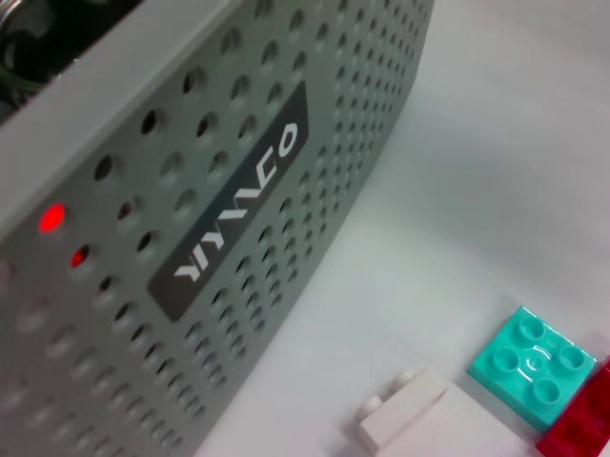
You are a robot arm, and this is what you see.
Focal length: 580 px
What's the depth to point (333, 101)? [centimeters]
Roughly 15.3 centimeters.

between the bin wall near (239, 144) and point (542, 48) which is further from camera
Point (542, 48).

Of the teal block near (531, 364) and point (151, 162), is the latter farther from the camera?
No.

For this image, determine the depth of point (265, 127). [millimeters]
Roughly 121 millimeters.

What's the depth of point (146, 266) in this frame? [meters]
Roughly 0.104 meters.

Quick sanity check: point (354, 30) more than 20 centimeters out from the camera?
No.

